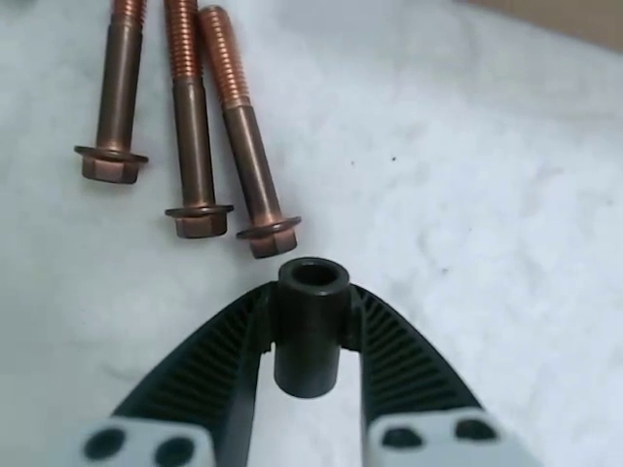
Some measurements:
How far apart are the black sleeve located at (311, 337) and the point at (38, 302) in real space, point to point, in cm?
10.2 cm
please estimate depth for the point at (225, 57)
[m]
0.132 m
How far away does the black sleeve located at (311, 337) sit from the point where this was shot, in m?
0.116 m
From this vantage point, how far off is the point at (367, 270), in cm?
14.9 cm
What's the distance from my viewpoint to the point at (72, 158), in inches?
5.7 in
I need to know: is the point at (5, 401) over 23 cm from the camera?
no
